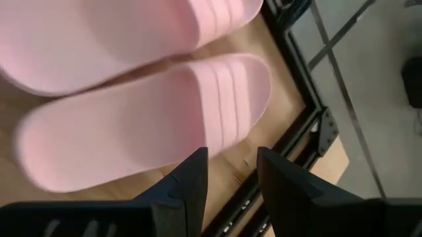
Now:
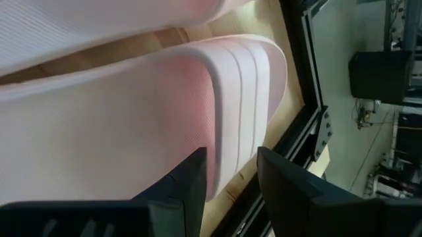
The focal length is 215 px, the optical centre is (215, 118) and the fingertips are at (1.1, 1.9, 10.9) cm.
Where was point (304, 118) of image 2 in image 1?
[304, 118]
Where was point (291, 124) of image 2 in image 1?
[293, 123]
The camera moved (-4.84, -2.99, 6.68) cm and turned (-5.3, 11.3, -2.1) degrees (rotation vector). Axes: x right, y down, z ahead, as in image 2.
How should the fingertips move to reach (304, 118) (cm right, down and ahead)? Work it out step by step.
Same point in image 1: (304, 118)
Lens distortion: small
Corrected for the turn = (304, 118) rotated by (5.3, -11.3, 2.1) degrees = (258, 101)
Shift in x = 258 − 304 = -46 px
Pixels from centre = 258 − 215 = 43 px
Depth = (focal length × move right − pixels from centre × move ahead) ÷ shift = (215 × (-4.84) − 43 × 6.68) ÷ (-46) = (-1040.6 − 287.24) ÷ (-46) = -1327.84 ÷ (-46) = 28.9 cm
Right of the camera = (x − centre x) × depth ÷ focal length = (304 − 215) × 28.9 ÷ 215 = 12.0 cm
Down from the camera = (y − centre y) × depth ÷ focal length = (118 − 118) × 28.9 ÷ 215 = 0.0 cm
Offset = (right, down, depth) − fingertips = (12.0, 0.0, 28.9) − (1.1, 1.9, 10.9) = (10.9, -1.9, 18.0) cm
Would closing now pinch that exact spot? no
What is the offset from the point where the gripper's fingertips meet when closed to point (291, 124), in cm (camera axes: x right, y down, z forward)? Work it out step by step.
Same point in image 1: (293, 123)
Lens distortion: small
Corrected for the turn = (293, 123) rotated by (5.3, -11.3, 2.1) degrees = (248, 105)
Shift in x = 248 − 291 = -43 px
Pixels from centre = 248 − 215 = 33 px
Depth = (focal length × move right − pixels from centre × move ahead) ÷ shift = (215 × (-4.84) − 33 × 6.68) ÷ (-43) = (-1040.6 − 220.44) ÷ (-43) = -1261.04 ÷ (-43) = 29.3 cm
Right of the camera = (x − centre x) × depth ÷ focal length = (291 − 215) × 29.3 ÷ 215 = 10.4 cm
Down from the camera = (y − centre y) × depth ÷ focal length = (124 − 118) × 29.3 ÷ 215 = 0.8 cm
Offset = (right, down, depth) − fingertips = (10.4, 0.8, 29.3) − (1.1, 1.9, 10.9) = (9.3, -1.1, 18.4) cm
Would closing now pinch that exact spot? no
